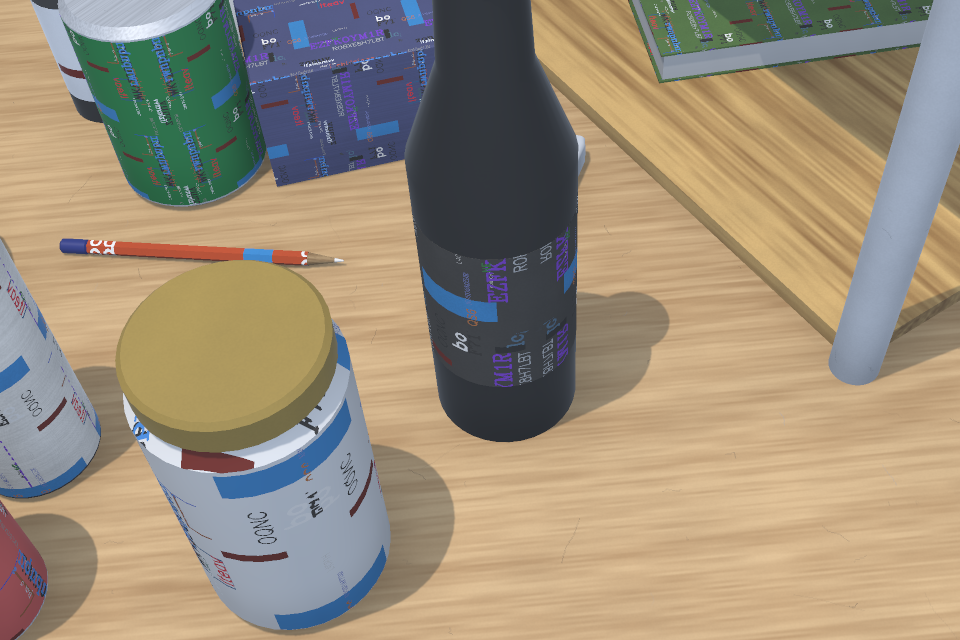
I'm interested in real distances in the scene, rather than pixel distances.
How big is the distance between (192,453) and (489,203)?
0.403 feet

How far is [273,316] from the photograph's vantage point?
0.36 metres

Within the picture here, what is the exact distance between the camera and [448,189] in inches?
15.12

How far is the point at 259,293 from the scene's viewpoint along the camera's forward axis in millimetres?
368

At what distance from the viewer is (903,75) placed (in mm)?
609

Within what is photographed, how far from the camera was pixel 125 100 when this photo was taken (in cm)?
53.3

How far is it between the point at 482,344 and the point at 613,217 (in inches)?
6.12

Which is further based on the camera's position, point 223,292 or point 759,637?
point 759,637

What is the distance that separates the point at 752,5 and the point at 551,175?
292 mm

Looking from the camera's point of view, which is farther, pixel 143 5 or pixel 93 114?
pixel 93 114

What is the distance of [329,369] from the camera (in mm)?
358

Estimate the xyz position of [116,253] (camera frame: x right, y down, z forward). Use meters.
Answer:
(-0.176, -0.032, 0.567)

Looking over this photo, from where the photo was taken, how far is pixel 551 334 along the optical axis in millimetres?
446

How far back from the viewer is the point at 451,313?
0.43m

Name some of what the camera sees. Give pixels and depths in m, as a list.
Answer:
- can (170,94): 0.531 m
- pencil (192,252): 0.562 m

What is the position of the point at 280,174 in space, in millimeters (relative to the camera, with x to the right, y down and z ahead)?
(-100, -73, 589)

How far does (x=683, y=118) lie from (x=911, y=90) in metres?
0.22

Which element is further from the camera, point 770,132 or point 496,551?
point 770,132
